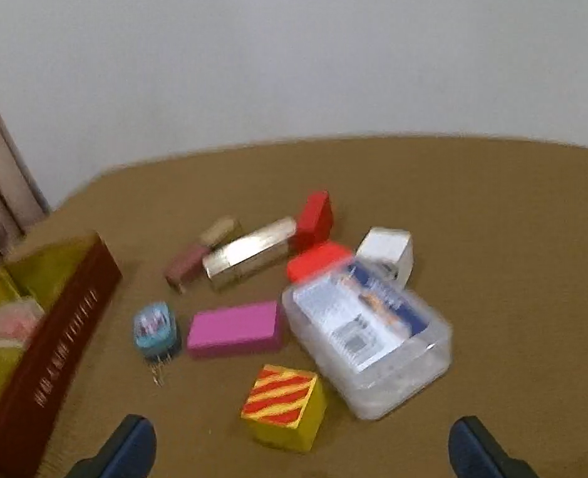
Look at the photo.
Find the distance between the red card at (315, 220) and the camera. About 31.6 centimeters
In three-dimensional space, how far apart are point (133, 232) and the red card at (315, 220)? About 23.8 centimeters
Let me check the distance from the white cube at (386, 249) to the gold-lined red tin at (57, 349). About 27.6 centimeters
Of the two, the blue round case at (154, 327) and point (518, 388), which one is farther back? The blue round case at (154, 327)
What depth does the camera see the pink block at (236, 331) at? About 25.3 centimeters
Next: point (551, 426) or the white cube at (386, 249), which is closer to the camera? Point (551, 426)
